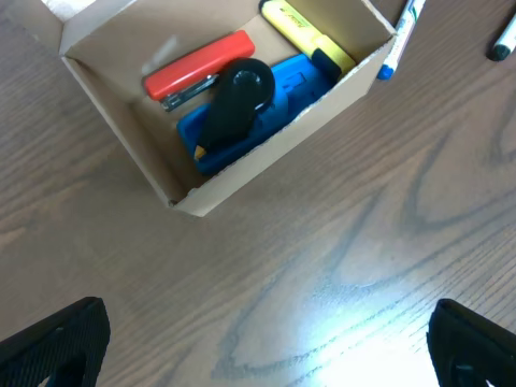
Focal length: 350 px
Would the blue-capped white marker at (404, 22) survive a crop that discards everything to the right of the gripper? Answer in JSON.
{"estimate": "no"}
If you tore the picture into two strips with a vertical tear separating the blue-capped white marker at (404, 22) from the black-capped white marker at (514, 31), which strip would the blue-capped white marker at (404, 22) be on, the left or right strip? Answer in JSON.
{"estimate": "left"}
